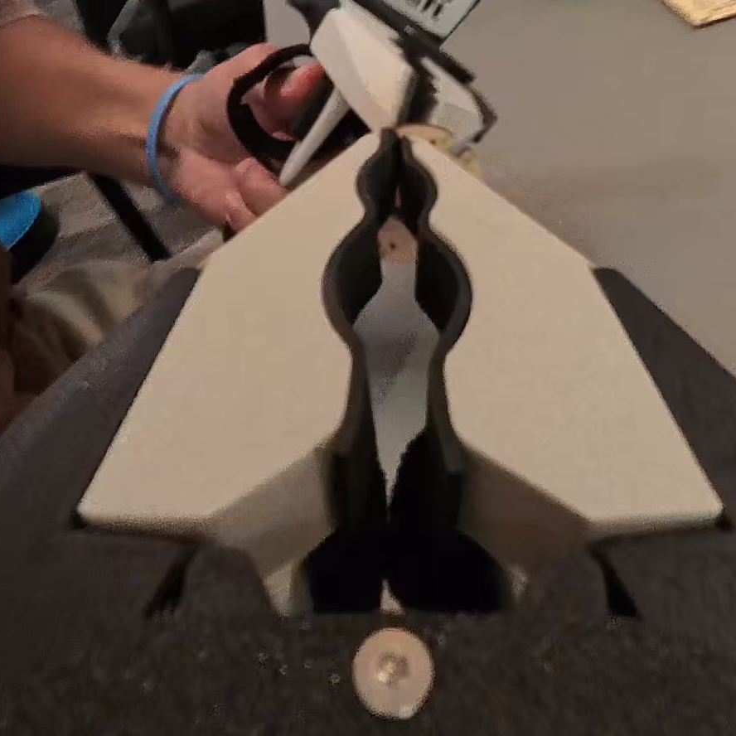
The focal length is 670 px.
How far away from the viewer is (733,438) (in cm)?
7.3

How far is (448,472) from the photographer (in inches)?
2.94

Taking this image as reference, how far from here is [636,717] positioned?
5.3 cm

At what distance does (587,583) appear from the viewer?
6.3cm

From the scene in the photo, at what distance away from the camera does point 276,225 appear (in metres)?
0.103

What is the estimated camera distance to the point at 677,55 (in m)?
0.395

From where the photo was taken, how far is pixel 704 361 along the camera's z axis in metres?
0.081

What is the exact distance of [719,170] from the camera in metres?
0.326
